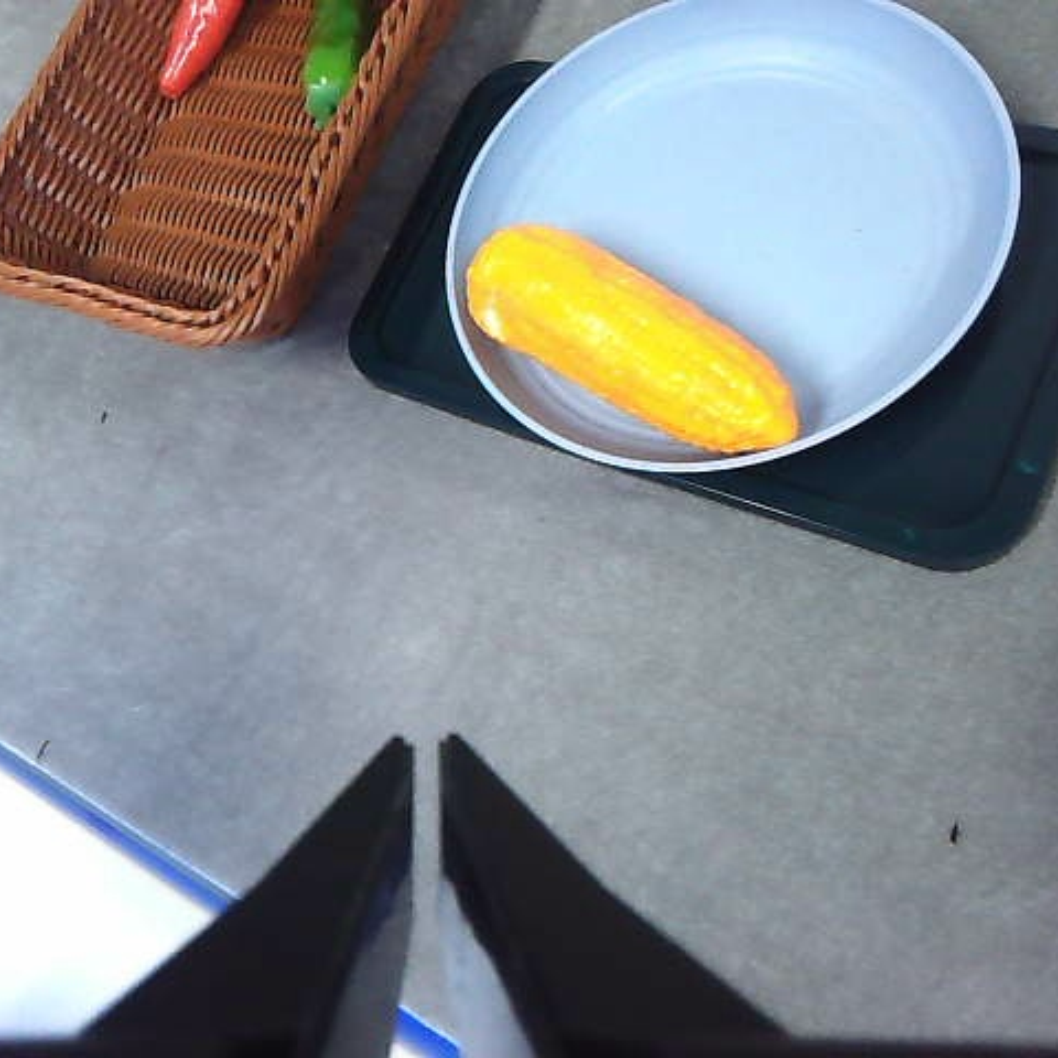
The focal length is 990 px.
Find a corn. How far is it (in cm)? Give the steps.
Pixel: (629, 336)
Endpoints: (475, 254), (799, 432)
Size in pixels = sqrt((799 - 475)^2 + (432 - 254)^2) = 370 px
Actual size ≈ 12.9 cm
Depth = focal length * actual size / size in pixels = 990 * 12.9 / 370 = 34.5 cm
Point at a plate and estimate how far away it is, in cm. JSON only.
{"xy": [801, 179], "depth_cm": 37.6}
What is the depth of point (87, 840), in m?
0.402
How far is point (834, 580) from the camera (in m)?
0.328
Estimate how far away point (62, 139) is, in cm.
48.5
